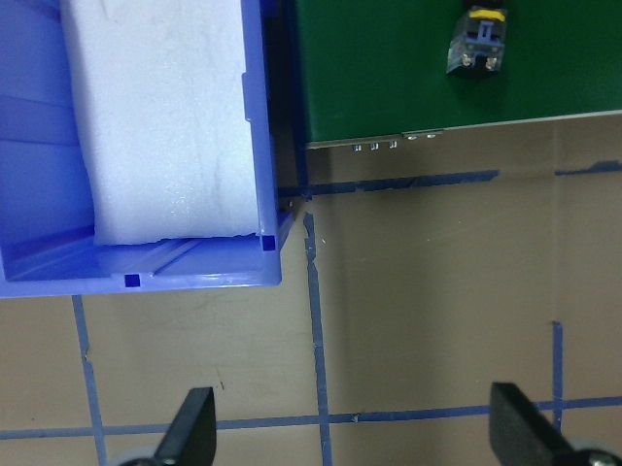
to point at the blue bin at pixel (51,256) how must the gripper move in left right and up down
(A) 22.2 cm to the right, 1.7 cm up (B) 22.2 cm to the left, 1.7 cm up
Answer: B
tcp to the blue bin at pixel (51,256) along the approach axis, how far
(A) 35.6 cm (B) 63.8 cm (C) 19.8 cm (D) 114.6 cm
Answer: C
